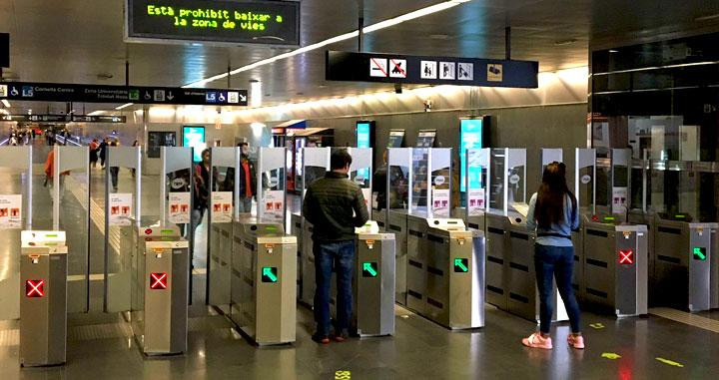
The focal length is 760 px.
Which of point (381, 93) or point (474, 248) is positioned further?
point (381, 93)

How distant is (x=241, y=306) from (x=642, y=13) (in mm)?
5388

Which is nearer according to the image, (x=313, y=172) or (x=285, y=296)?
(x=285, y=296)

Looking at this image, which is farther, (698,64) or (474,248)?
(698,64)

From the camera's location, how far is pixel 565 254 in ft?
21.1

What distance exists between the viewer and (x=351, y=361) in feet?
20.4

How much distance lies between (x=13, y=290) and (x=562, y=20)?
22.2ft

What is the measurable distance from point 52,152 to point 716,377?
20.1 feet

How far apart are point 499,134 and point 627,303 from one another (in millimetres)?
8883

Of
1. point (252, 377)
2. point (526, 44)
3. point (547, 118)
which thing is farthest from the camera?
point (547, 118)

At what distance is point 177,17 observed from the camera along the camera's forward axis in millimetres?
6211

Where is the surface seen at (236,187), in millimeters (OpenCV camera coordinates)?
(-1283, -31, 7902)

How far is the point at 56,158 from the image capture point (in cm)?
688

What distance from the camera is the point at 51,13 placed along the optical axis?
8914mm

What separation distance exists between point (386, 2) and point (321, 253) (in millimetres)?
2924

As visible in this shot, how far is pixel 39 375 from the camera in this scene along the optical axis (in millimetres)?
5777

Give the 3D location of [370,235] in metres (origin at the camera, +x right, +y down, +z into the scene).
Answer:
(0.11, 0.42, 6.99)

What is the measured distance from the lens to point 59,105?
3331cm

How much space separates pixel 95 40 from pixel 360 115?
12.5 meters

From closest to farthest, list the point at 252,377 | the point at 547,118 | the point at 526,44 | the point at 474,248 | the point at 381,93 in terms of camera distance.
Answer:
the point at 252,377
the point at 474,248
the point at 526,44
the point at 547,118
the point at 381,93

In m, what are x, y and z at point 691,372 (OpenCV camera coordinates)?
(2.64, 1.45, 6.04)

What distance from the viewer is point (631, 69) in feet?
33.0

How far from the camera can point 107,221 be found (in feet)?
24.5
